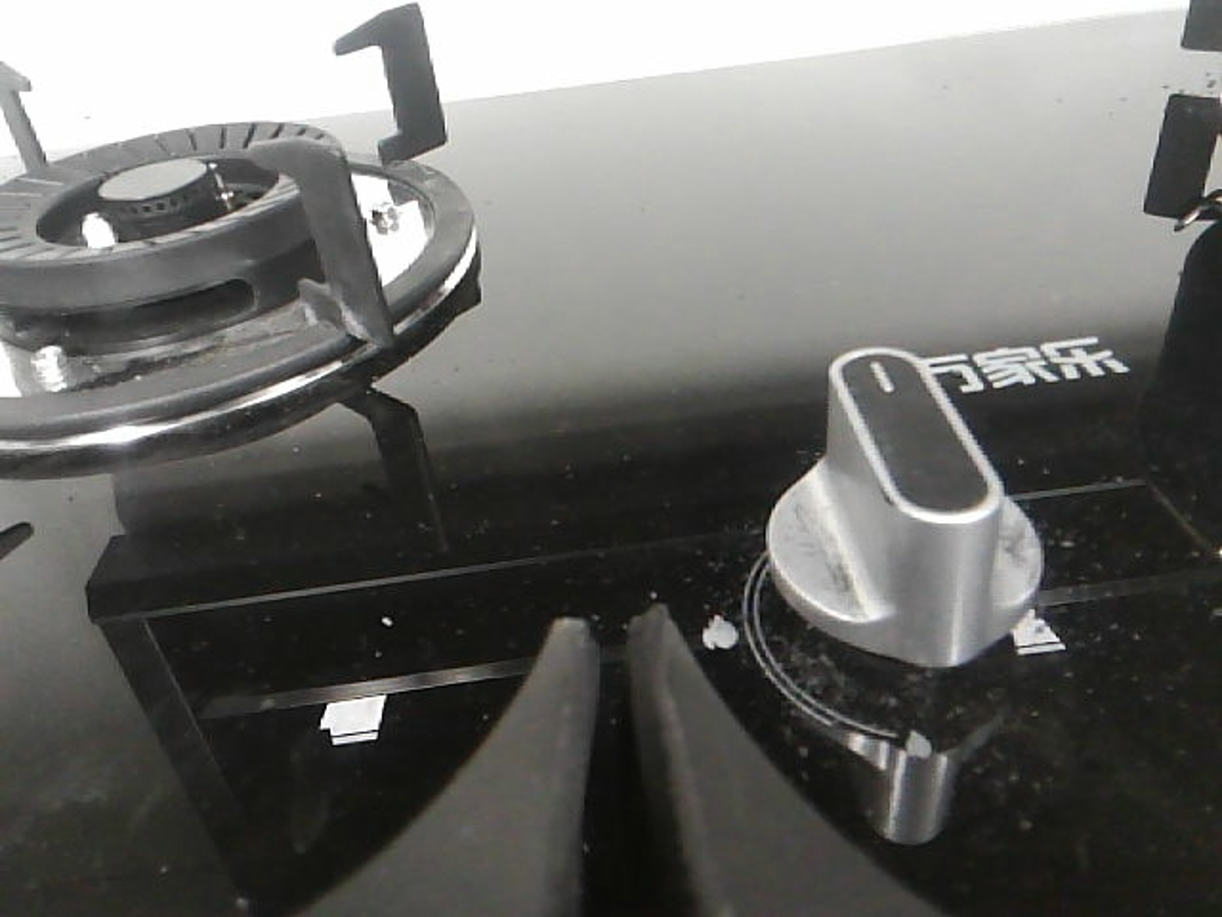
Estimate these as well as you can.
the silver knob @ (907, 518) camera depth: 13 centimetres
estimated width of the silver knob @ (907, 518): 4 centimetres
